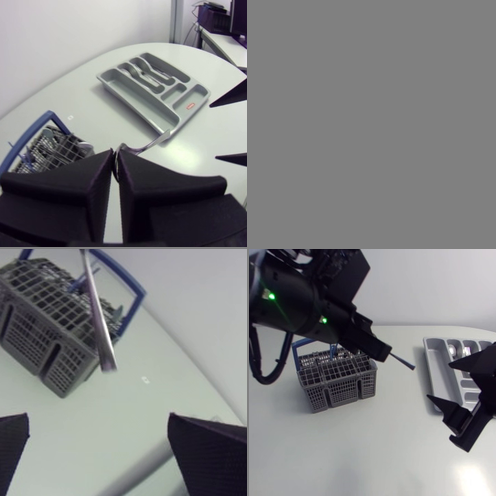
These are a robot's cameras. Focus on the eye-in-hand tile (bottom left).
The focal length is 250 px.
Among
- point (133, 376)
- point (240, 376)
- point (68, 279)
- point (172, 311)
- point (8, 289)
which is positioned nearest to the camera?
point (8, 289)

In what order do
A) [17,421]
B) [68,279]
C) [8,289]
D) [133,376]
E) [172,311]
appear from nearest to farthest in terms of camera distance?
[17,421]
[8,289]
[68,279]
[133,376]
[172,311]

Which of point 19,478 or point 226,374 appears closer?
point 19,478

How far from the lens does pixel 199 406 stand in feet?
2.099

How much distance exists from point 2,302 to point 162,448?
39.1 cm

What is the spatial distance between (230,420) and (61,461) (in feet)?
1.771

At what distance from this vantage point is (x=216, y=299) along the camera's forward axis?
69.3cm

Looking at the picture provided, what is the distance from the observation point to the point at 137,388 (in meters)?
0.545

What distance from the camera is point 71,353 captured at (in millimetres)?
358

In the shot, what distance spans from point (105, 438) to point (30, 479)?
152 millimetres

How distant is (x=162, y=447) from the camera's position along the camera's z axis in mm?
477

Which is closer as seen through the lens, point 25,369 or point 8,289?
point 8,289

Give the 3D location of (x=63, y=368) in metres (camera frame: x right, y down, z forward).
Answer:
(-0.093, -0.006, 0.381)

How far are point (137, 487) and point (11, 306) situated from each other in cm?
33.4

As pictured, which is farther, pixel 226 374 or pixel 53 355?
pixel 226 374

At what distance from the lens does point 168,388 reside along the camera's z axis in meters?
0.611

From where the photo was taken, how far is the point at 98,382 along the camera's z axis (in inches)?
19.27

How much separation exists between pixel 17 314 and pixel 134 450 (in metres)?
0.304

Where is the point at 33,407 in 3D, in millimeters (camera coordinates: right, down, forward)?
(-139, 56, 373)

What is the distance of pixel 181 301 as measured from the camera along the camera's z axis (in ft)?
2.497

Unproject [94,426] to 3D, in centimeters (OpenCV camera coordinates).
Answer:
(-4.9, 9.1, 41.9)

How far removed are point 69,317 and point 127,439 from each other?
23.4 cm

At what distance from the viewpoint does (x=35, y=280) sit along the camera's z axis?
373 mm
